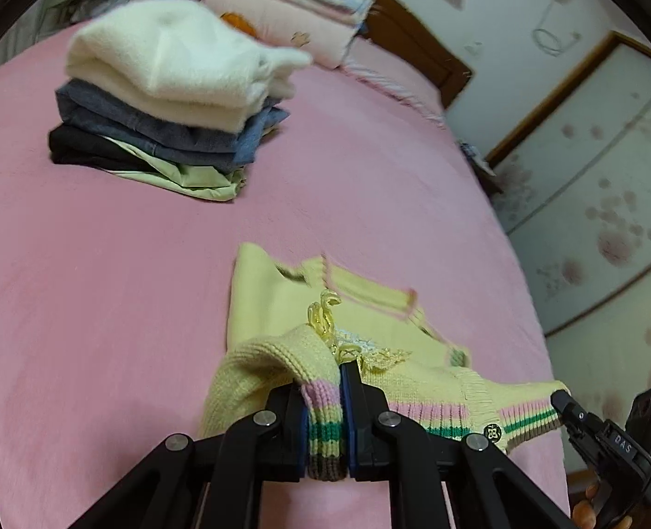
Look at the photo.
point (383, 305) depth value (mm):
329
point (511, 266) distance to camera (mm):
697
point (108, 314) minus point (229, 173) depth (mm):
-131
